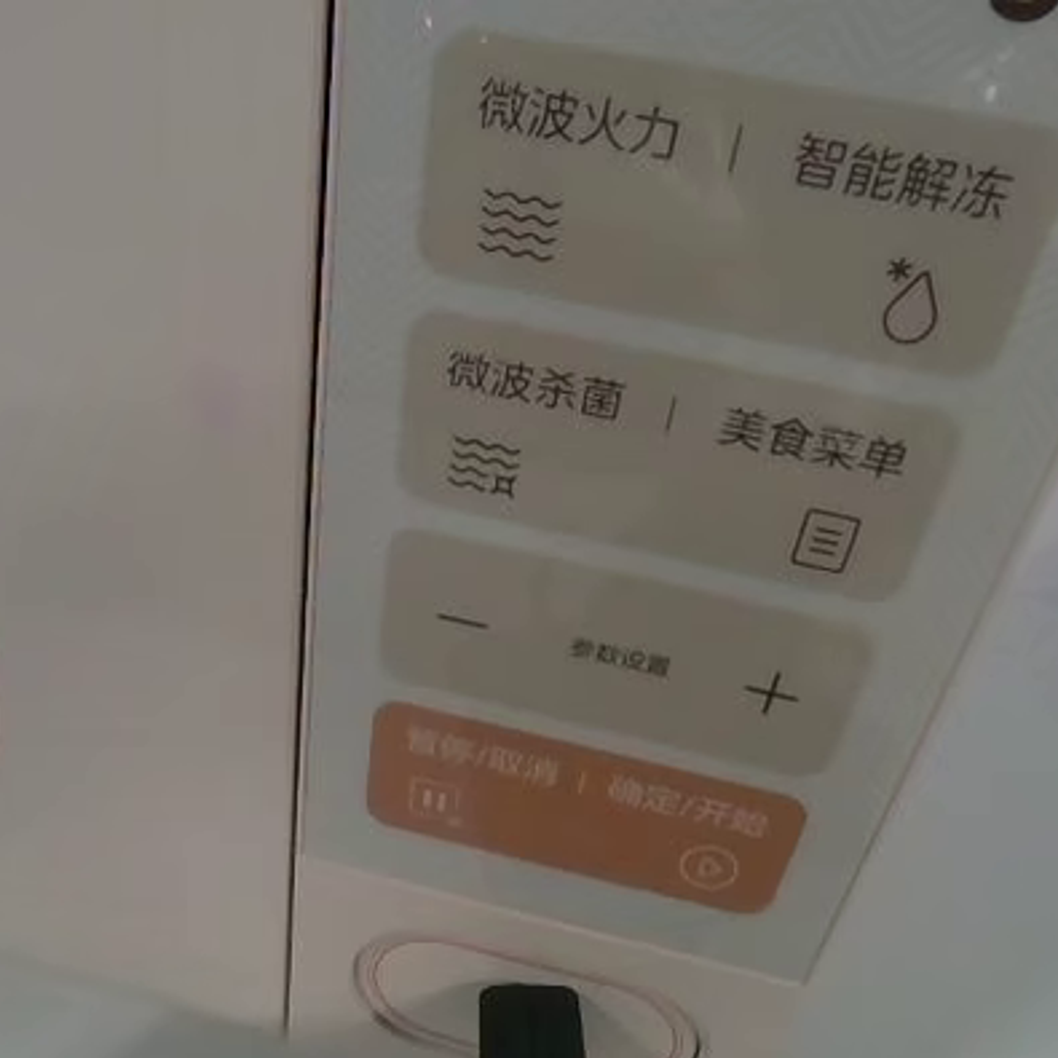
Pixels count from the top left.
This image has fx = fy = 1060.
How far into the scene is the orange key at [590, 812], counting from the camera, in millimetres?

144 mm

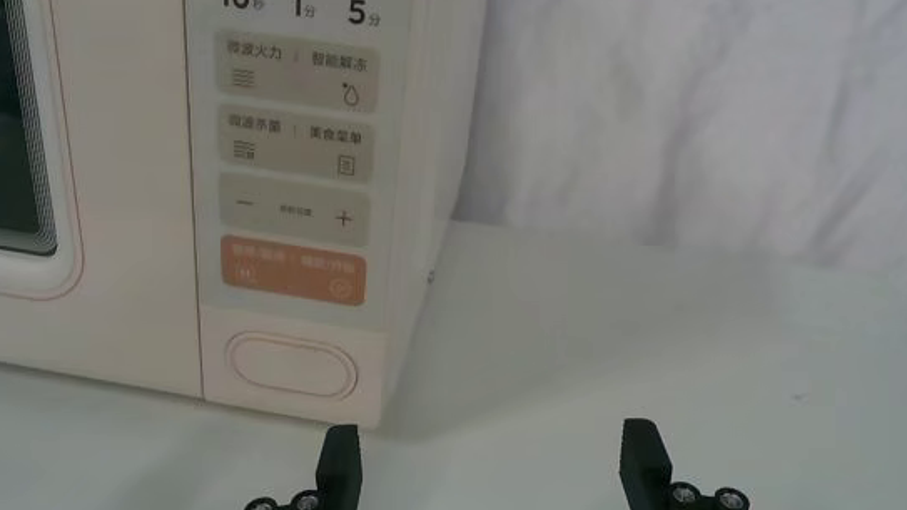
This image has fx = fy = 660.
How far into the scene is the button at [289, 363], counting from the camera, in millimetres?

278 mm

